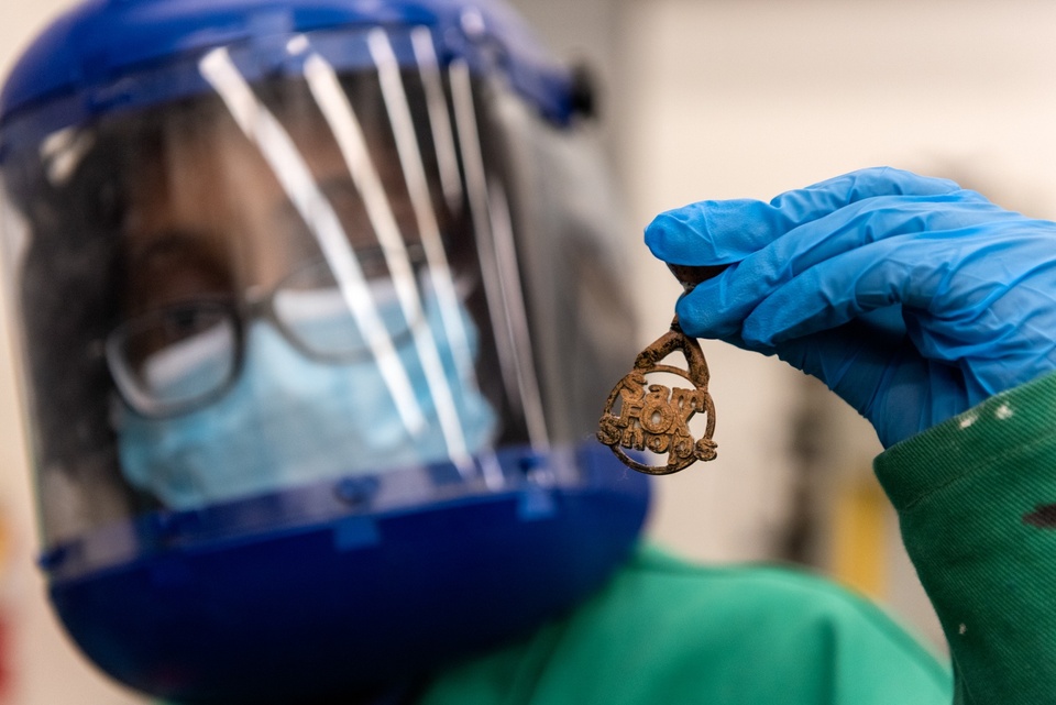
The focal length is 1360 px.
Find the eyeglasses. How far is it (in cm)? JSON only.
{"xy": [218, 336], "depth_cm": 55.7}
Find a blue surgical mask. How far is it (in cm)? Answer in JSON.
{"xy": [294, 421], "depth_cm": 54.4}
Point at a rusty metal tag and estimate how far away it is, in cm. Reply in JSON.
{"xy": [663, 403], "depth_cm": 41.4}
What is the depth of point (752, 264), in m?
0.42
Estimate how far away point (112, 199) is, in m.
0.57
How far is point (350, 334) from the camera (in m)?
0.55
